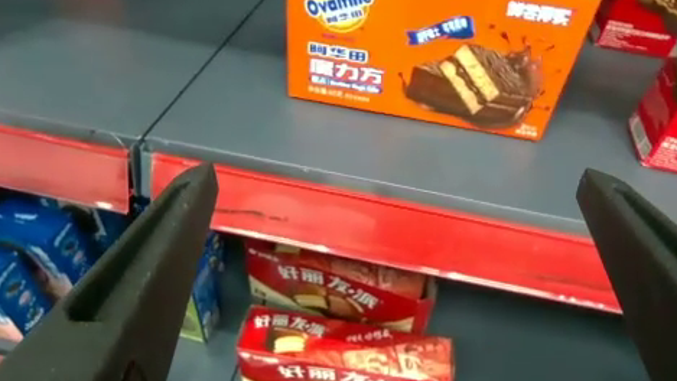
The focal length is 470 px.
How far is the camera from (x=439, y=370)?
1.738 feet

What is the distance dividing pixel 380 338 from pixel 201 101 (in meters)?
0.35

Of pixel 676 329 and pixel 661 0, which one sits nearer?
pixel 676 329

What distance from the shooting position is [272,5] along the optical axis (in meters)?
0.45

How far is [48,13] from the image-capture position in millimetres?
410

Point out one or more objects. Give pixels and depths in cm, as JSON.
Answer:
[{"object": "orange wafer box", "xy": [435, 33], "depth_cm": 28.7}]

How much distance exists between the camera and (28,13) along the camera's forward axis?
0.41 m

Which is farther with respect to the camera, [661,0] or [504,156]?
[661,0]

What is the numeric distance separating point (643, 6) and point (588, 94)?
4.58 inches

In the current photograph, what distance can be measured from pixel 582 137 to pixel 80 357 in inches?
13.65

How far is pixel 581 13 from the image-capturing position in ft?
0.86

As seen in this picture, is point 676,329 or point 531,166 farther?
point 531,166

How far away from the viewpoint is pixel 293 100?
340 mm

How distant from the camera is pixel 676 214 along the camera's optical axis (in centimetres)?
28.5

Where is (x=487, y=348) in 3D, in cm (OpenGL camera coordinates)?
(21.4, -22.7, -67.0)

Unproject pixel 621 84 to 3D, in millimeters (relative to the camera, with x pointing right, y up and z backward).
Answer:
(246, 92, -400)

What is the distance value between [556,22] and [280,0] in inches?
10.82

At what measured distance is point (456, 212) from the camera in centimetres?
28.1
